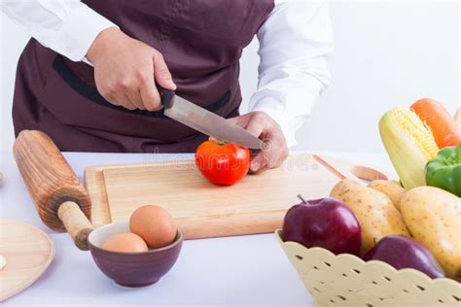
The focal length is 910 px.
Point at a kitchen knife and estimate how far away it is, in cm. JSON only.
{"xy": [206, 120], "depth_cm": 130.2}
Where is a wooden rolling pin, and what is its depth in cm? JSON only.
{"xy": [53, 186], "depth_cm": 111.5}
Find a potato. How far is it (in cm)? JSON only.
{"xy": [371, 212], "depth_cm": 91.8}
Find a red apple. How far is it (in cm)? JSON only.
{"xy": [405, 255], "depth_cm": 85.1}
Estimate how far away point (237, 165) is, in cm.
129.6
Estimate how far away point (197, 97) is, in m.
1.54
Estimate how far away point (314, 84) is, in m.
1.60
